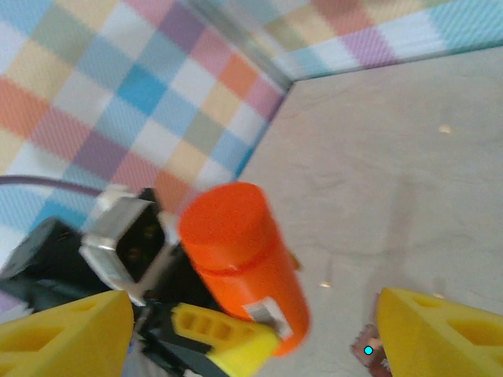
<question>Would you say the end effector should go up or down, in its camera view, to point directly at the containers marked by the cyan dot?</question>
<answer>down</answer>
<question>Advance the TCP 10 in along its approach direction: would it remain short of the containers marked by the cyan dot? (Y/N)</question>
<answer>N</answer>
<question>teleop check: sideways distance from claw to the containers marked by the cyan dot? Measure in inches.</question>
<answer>right 5.1 in</answer>
